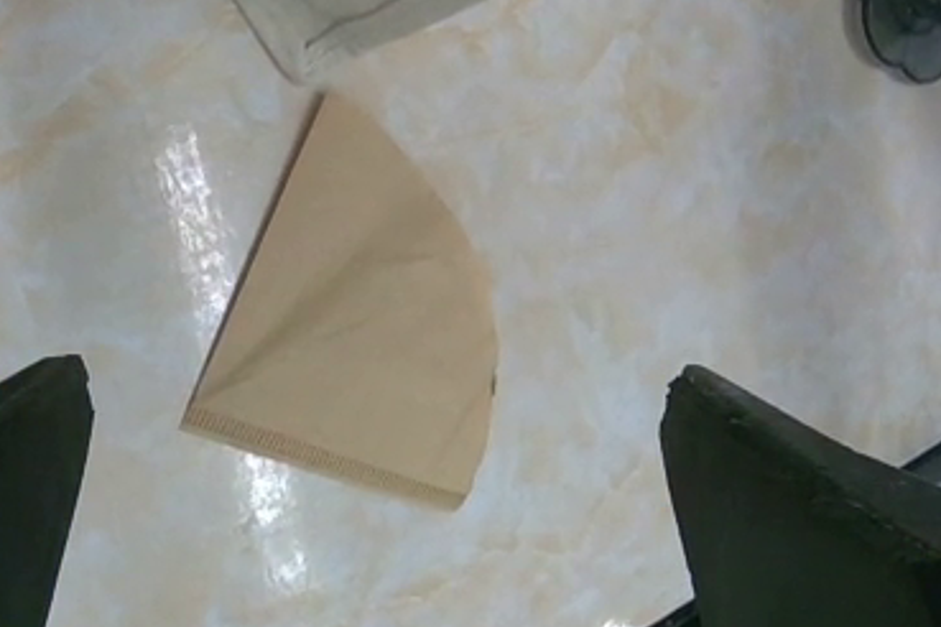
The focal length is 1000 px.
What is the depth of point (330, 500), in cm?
33.6
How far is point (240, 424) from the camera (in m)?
0.32
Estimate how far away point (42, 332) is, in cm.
28.5
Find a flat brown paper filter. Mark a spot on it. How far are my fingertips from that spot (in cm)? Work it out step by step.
Where the fingertips would meet: at (368, 392), depth ≈ 14.9 cm
Flat brown paper filter: at (365, 319), depth ≈ 33.5 cm
Ahead = object depth − fingertip depth = 33.5 − 14.9 = 18.6 cm
Right of the fingertips ≈ 0.0 cm
Down from the fingertips ≈ 0.0 cm
Distance = √(ahead² + right² + down²) = √(18.6² + 0.0² + 0.0²) = 18.6 cm
